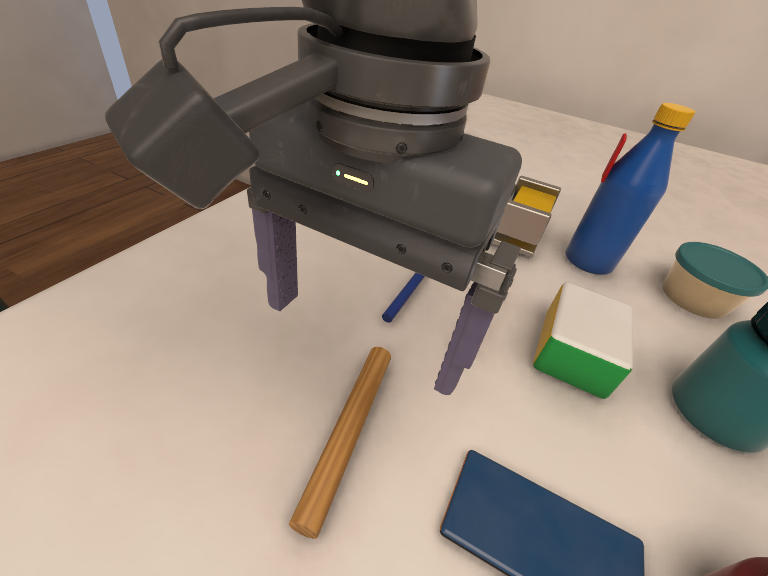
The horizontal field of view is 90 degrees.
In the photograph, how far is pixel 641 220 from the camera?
0.445 m

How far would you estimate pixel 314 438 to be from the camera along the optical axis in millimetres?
291

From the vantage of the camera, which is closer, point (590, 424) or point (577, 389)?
point (590, 424)

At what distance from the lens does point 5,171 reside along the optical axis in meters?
1.890

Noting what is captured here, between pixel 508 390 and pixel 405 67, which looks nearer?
pixel 405 67

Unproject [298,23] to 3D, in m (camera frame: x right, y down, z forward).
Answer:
(-0.328, -1.015, 1.465)

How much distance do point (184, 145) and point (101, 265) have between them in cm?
40.5

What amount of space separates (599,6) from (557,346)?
3.849 ft

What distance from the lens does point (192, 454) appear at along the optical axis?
0.271 metres

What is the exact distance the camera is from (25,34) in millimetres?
1852

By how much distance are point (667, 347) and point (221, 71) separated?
2009 mm

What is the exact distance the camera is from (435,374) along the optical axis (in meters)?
0.349

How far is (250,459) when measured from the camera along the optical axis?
274 mm

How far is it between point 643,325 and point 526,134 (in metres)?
0.633

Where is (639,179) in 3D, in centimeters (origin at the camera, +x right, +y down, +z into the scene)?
(28.1, -11.9, 41.9)

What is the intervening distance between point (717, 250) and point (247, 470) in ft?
1.910

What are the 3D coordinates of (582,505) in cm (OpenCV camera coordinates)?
(14.4, 15.8, 27.7)

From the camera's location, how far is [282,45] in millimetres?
1545

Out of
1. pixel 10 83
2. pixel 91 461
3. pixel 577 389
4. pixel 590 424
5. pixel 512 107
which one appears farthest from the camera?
pixel 10 83

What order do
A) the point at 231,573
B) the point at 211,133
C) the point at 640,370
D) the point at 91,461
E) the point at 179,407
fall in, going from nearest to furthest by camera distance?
1. the point at 211,133
2. the point at 231,573
3. the point at 91,461
4. the point at 179,407
5. the point at 640,370

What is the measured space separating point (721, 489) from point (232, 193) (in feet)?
6.872

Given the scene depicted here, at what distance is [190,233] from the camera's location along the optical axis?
1.527ft

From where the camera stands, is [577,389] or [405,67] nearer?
[405,67]
